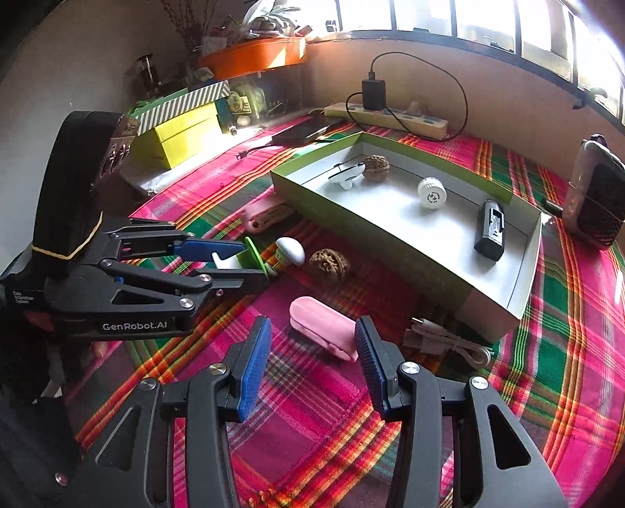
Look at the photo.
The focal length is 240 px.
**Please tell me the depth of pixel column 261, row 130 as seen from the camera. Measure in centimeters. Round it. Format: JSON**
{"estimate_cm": 47}

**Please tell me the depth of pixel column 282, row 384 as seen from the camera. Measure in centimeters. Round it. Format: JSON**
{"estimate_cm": 13}

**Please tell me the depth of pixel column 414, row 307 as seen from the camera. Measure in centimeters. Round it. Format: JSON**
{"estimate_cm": 15}

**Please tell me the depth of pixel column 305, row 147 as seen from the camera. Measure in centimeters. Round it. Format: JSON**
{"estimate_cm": 35}

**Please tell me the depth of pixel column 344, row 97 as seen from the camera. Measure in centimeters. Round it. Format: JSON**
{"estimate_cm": 51}

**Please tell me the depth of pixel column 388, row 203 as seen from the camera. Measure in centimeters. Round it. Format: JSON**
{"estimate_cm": 23}

